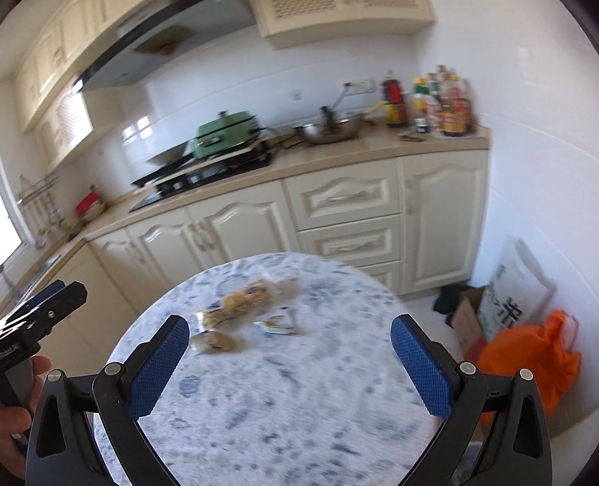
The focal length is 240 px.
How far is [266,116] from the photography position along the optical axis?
3.838 ft

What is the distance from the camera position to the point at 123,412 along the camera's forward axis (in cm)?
4.1

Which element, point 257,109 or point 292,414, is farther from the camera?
point 257,109

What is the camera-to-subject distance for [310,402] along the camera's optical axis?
0.239 metres

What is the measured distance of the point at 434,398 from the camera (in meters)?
0.064

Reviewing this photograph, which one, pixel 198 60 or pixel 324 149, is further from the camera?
pixel 198 60

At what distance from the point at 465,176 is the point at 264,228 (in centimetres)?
79.7

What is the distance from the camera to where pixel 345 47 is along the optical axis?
93.9 centimetres

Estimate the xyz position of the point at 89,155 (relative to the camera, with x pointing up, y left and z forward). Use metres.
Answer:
(0.682, 1.582, 1.247)

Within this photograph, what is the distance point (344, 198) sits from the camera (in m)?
0.826

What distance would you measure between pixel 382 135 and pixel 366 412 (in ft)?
3.108

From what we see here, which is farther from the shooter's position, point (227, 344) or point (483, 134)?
point (483, 134)

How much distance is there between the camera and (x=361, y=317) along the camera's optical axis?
328 mm

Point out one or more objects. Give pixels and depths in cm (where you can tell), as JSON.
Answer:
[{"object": "cardboard box", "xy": [468, 314], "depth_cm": 77.6}, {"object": "white bag", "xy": [511, 299]}, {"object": "orange bag", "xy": [531, 362]}]

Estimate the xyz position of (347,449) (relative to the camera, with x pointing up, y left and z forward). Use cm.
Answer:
(-21.3, -5.3, 18.1)

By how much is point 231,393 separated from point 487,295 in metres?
0.875

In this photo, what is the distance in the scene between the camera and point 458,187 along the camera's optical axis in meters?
0.765

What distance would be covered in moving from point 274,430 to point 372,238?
2.601ft
